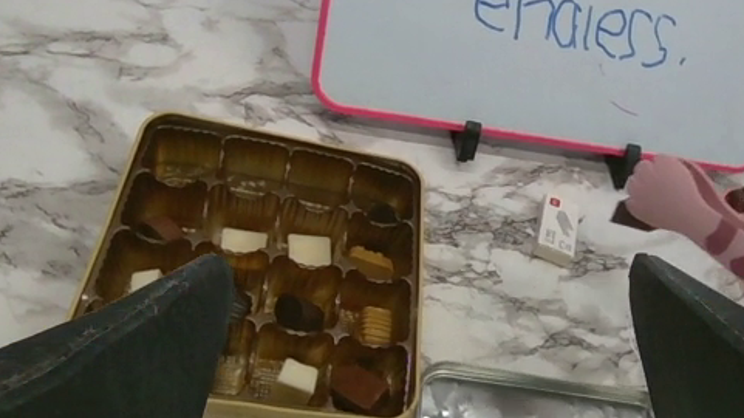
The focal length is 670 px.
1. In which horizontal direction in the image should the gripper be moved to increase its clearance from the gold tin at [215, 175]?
right
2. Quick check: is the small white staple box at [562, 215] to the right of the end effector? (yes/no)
yes
